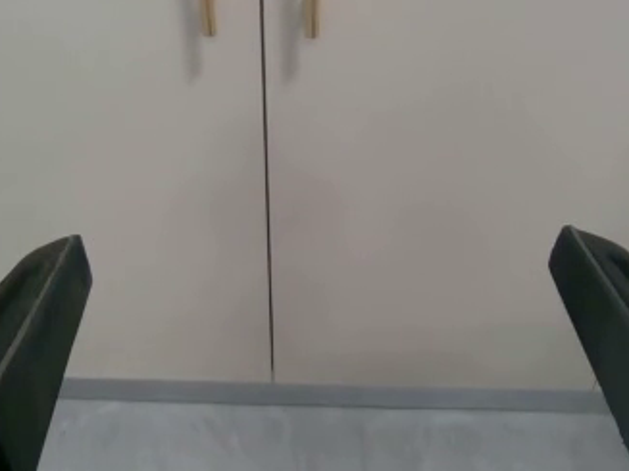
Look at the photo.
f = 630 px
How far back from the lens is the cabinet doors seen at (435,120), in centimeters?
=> Roughly 56.8 cm.
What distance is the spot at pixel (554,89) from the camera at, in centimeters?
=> Roughly 55.2 cm.
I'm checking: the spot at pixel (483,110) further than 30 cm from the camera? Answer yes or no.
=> Yes.
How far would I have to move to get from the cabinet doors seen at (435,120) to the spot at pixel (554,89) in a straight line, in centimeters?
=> Roughly 10.1 cm.
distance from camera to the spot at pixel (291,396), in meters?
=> Roughly 0.857 m.
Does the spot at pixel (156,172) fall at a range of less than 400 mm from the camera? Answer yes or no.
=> No.
